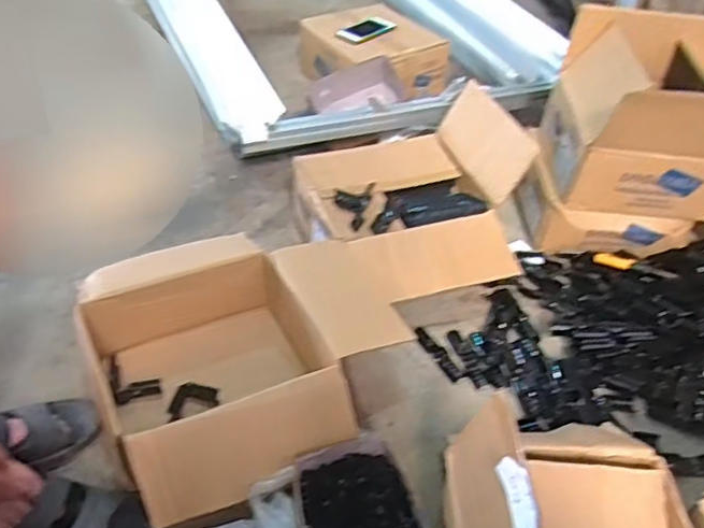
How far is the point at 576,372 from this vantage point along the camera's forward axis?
1102 mm

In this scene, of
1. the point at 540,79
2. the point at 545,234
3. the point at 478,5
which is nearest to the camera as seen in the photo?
the point at 545,234

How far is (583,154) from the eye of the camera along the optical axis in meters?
1.220

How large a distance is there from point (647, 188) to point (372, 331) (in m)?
0.587

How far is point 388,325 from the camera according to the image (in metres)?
1.047

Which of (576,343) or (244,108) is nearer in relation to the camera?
(576,343)

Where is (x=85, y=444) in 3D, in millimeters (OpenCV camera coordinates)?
(-391, 265, 973)

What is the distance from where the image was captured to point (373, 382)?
1.116 metres

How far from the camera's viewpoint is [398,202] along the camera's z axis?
132.6 cm

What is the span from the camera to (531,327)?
1.191m

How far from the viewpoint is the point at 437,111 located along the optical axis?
1.511m

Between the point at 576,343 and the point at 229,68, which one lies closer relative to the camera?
the point at 576,343

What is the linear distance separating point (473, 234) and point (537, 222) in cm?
21.1

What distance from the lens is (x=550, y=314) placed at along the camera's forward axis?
1.204 m

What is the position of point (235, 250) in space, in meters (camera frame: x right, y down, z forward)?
(-0.197, -0.022, 1.155)

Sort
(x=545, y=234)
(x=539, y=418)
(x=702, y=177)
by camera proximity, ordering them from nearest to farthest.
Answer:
(x=539, y=418), (x=702, y=177), (x=545, y=234)

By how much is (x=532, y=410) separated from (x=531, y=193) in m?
0.498

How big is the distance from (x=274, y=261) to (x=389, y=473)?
399 millimetres

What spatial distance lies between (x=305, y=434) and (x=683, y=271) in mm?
795

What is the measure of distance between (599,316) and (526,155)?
0.324 meters

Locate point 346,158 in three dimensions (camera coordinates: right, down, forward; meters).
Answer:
(-0.011, -0.206, 1.369)

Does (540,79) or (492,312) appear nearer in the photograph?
(492,312)

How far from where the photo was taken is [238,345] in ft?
3.698
